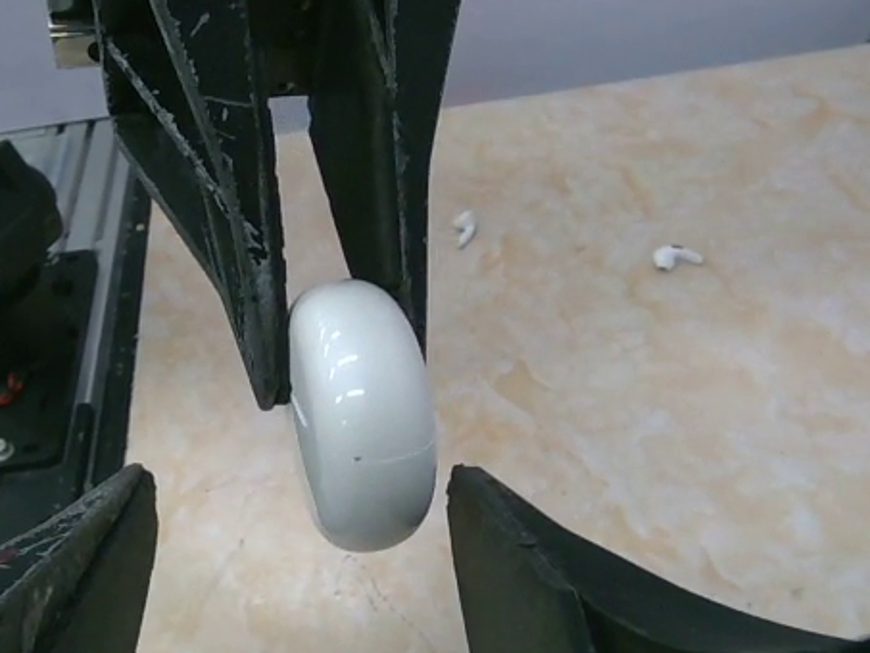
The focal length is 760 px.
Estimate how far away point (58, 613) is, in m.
0.091
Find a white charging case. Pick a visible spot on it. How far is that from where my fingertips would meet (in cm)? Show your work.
Where the fingertips would meet: at (309, 481), depth ≈ 14.9 cm
White charging case: at (360, 386), depth ≈ 11.8 cm
Ahead = object depth - fingertip depth = 11.8 - 14.9 = -3.1 cm
Right of the fingertips ≈ 0.9 cm
Down from the fingertips ≈ -1.9 cm
Distance = √(ahead² + right² + down²) = √((-3.1)² + 0.9² + (-1.9)²) = 3.7 cm
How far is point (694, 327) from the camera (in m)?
0.468
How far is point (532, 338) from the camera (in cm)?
47.7
